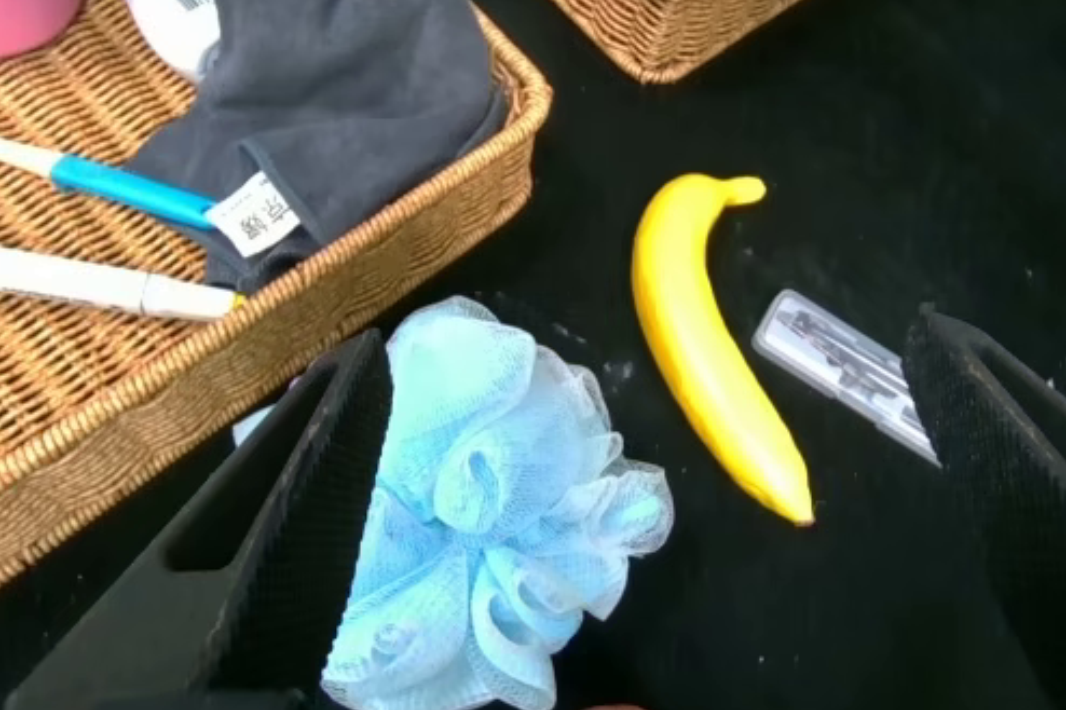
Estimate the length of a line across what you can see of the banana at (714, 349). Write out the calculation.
Real size ≈ 15.5 cm
Edges: (689, 175), (734, 480)
Size in the image = √((734 - 689)² + (480 - 175)²) = 308 px
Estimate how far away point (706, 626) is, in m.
0.300
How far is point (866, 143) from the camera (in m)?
0.423
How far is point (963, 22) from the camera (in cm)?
48.0
